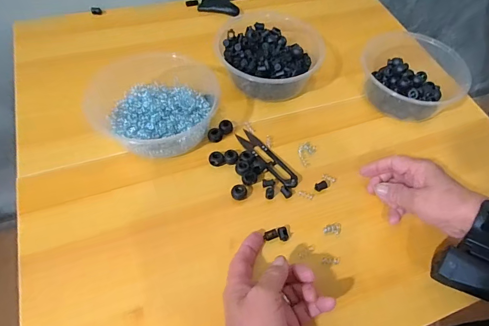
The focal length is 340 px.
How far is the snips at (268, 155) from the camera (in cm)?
41.3
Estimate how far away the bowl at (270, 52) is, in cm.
47.8
